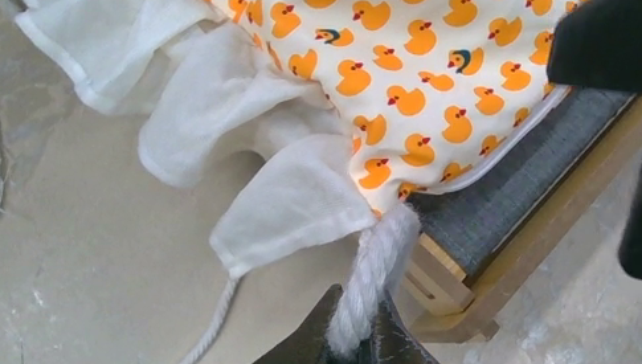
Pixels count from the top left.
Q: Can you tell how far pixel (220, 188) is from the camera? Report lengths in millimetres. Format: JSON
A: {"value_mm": 363}
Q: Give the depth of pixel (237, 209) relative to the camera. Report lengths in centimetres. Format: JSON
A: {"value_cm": 27.6}
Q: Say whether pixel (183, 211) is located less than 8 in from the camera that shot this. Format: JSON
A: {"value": false}
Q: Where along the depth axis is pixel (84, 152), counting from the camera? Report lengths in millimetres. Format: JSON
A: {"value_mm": 365}
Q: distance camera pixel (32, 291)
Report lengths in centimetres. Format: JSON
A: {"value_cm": 34.1}
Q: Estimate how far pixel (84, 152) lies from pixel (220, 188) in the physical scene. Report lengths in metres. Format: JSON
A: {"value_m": 0.084}
